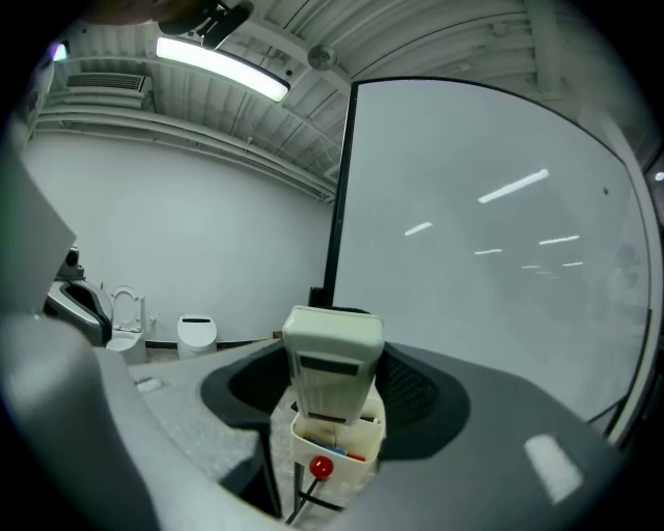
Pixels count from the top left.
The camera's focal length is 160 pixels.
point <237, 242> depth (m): 1.89
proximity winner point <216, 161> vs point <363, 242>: point <363, 242>
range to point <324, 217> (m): 2.92
